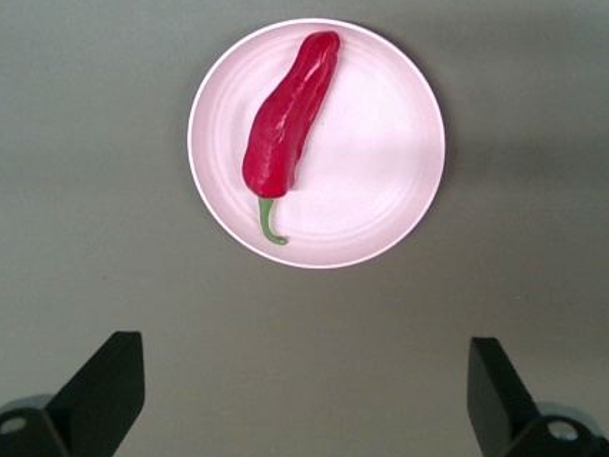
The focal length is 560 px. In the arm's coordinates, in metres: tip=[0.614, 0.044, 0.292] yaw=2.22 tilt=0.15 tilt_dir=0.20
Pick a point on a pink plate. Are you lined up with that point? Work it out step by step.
Pink plate: pixel (370, 167)
Going straight down, the gripper lands at: (352, 156)
Gap right in the picture ≈ 0.014 m
Gap up in the picture ≈ -0.009 m
Picture right, in the arm's axes = (cos(yaw), sin(yaw)) = (cos(2.22), sin(2.22)) = (-0.605, 0.797)
Picture up, in the arm's axes = (-sin(yaw), cos(yaw)) = (-0.797, -0.605)
Move = gap right * picture right + gap up * picture up = 0.014 * (-0.605, 0.797) + (-0.009) * (-0.797, -0.605) = (-0.001, 0.017) m
New position = tip + move = (0.614, 0.044) + (-0.001, 0.017) = (0.613, 0.061) m
Distance to move = sqrt((-0.001)^2 + 0.017^2) = 0.017 m
Lined up (within 0.02 m)? 0.017 < 0.02, so yes
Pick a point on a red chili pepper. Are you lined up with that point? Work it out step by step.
Red chili pepper: pixel (285, 119)
Going straight down, the gripper lands at: (352, 156)
Gap right in the picture ≈ -0.046 m
Gap up in the picture ≈ 0.036 m
Picture right, in the arm's axes = (cos(yaw), sin(yaw)) = (cos(2.22), sin(2.22)) = (-0.605, 0.797)
Picture up, in the arm's axes = (-sin(yaw), cos(yaw)) = (-0.797, -0.605)
Move = gap right * picture right + gap up * picture up = -0.046 * (-0.605, 0.797) + 0.036 * (-0.797, -0.605) = (-0.001, -0.058) m
New position = tip + move = (0.614, 0.044) + (-0.001, -0.058) = (0.613, -0.014) m
Distance to move = sqrt((-0.001)^2 + (-0.058)^2) = 0.058 m
Lined up (within 0.02 m)? 0.058 >= 0.02, so no
